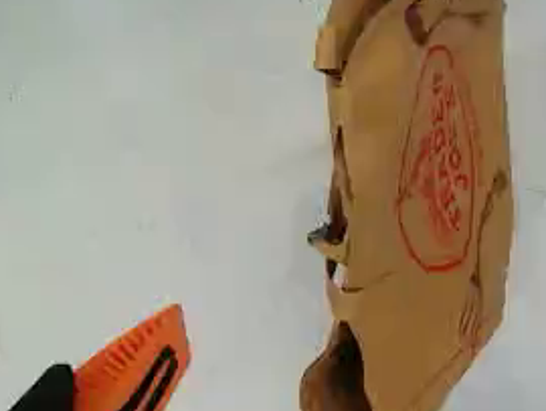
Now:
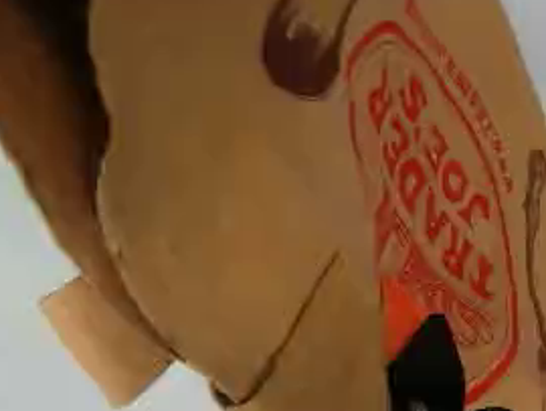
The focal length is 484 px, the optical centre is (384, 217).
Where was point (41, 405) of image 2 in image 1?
[57, 320]
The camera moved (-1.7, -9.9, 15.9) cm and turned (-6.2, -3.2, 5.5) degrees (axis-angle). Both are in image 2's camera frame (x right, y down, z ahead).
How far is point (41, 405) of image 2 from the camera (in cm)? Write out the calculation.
Same point in image 1: (57, 320)
Lens distortion: small
With the camera's turn undone = (57, 320) rotated by (6.2, 3.2, -5.5) degrees = (109, 292)
Shift in y = 292 - 405 = -113 px
Pixels from centre = 292 - 217 = 75 px
Depth = (focal length * move down - pixels from centre * move ahead) / shift = (484 * (-9.9) - 75 * 15.9) / (-113) = (-4791.6 - 1192.5) / (-113) = -5984.1 / (-113) = 53.0 cm
